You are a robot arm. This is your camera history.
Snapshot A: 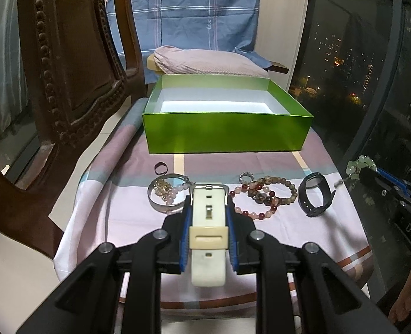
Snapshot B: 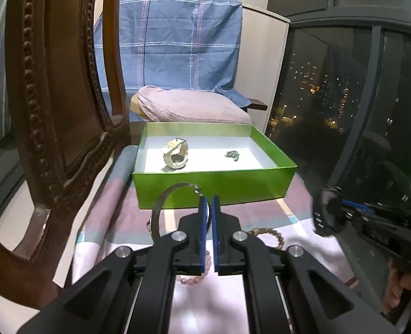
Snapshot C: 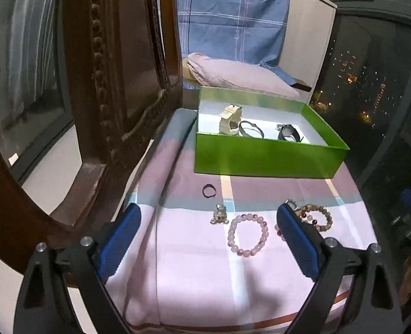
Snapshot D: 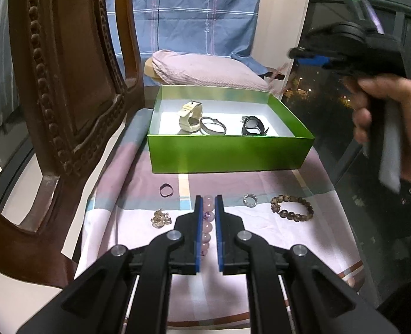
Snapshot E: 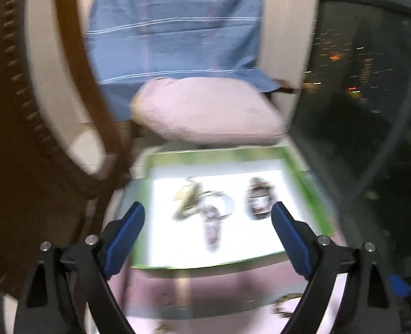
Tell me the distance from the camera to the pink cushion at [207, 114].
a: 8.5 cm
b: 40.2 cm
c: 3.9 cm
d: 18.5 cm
b
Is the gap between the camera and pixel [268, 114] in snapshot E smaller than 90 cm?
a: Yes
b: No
a
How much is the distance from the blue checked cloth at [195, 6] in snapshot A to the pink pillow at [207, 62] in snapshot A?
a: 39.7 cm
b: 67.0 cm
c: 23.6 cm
b
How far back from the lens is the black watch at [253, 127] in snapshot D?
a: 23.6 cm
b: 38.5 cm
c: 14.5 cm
b
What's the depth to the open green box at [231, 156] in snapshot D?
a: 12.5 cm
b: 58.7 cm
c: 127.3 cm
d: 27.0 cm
d
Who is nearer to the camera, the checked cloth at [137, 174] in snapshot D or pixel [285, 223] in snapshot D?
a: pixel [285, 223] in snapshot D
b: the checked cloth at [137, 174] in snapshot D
a
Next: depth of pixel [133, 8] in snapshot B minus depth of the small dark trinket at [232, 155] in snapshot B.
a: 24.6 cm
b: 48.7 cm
a
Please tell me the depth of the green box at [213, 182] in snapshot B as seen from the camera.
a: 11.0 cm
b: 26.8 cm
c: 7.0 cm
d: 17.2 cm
b
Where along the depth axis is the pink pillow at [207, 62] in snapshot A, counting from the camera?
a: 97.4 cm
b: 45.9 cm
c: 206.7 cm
b
